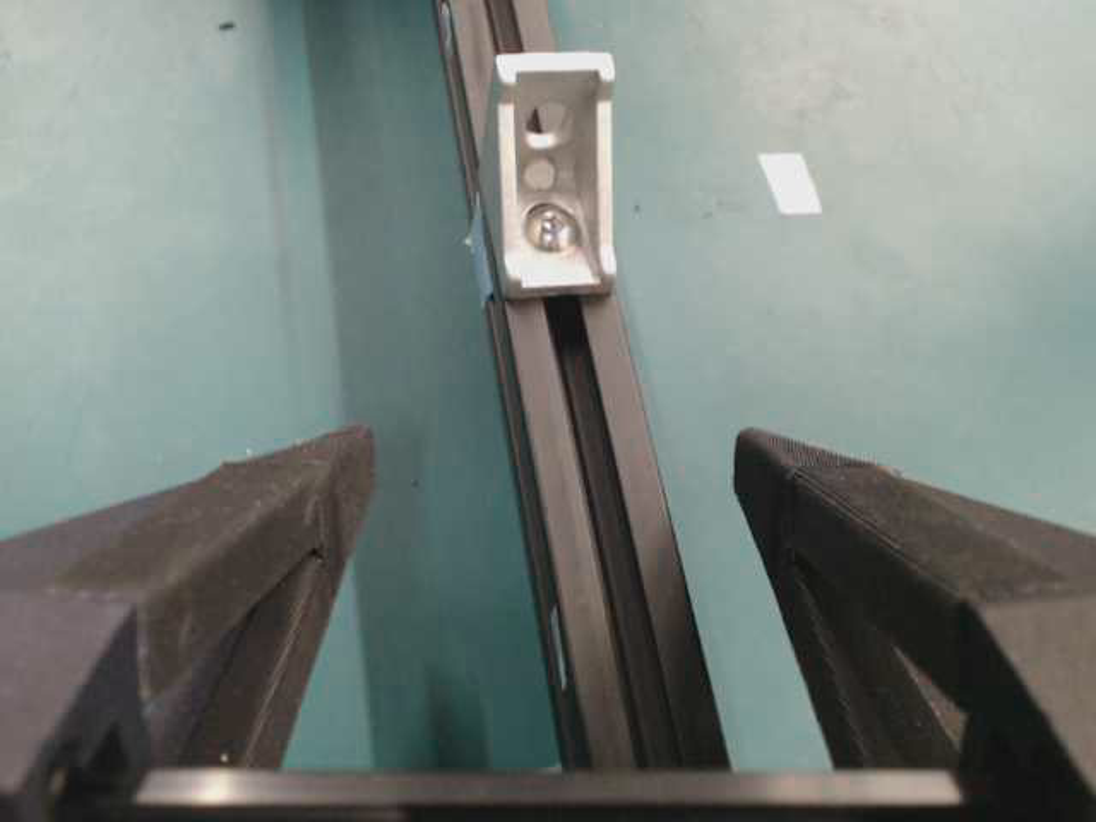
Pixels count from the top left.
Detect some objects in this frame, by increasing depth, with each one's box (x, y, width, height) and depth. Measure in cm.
black aluminum profile: [437, 0, 293, 767], 14.8 cm
metal screw: [526, 204, 53, 49], 18.1 cm
silver metal bracket: [480, 53, 136, 247], 18.2 cm

